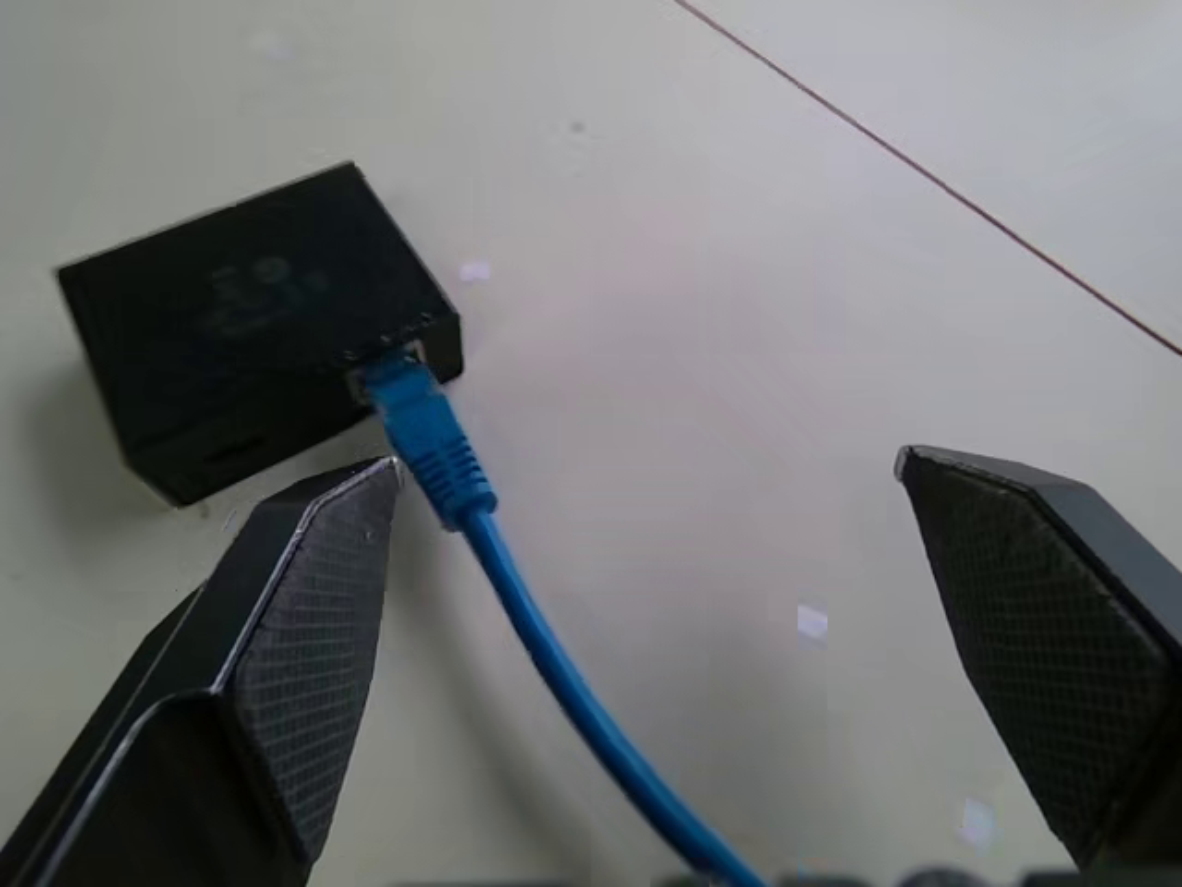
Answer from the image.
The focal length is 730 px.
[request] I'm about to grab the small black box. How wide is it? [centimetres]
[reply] 6.0 centimeters
